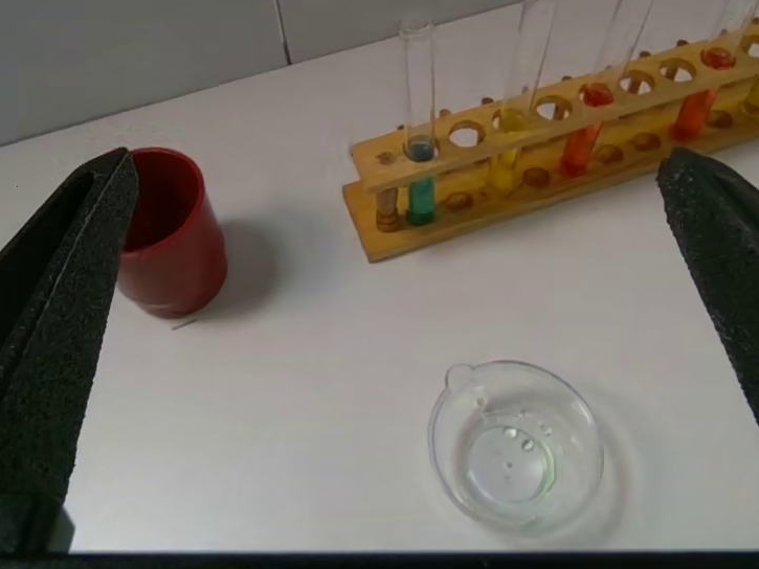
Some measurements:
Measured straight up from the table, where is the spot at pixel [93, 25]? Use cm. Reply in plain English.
The spot at pixel [93, 25] is 9.4 centimeters above the table.
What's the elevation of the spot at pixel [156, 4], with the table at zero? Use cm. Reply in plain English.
Measured up from the table, the spot at pixel [156, 4] is at 9.7 centimeters.
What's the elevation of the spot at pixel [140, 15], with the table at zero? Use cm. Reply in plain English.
The spot at pixel [140, 15] is 9.2 centimeters above the table.
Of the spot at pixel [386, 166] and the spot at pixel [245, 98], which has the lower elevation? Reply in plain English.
Of the spot at pixel [386, 166] and the spot at pixel [245, 98], the spot at pixel [245, 98] is lower.
